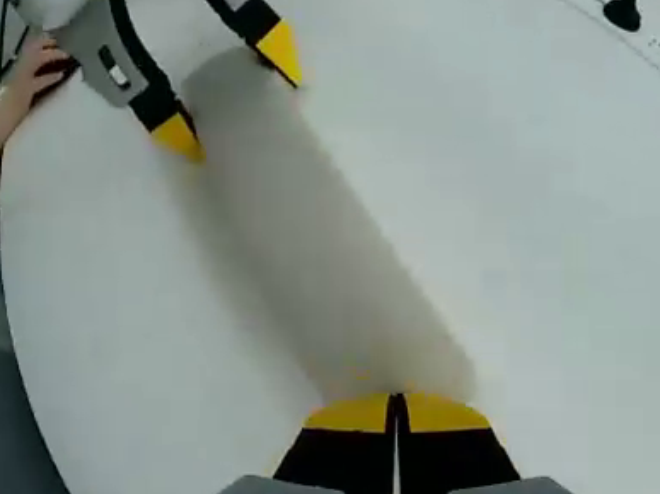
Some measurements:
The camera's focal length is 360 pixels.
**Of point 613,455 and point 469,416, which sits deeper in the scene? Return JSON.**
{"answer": "point 613,455"}

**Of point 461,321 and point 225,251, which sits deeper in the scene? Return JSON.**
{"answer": "point 225,251"}

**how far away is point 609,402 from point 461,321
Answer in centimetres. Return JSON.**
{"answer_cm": 9.0}

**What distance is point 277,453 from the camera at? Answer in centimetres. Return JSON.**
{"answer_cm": 15.4}

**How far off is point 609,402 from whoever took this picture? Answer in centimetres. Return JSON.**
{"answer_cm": 12.3}

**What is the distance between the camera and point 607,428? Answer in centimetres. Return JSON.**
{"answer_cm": 12.0}

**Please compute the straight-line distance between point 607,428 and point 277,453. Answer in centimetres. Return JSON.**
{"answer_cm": 16.3}

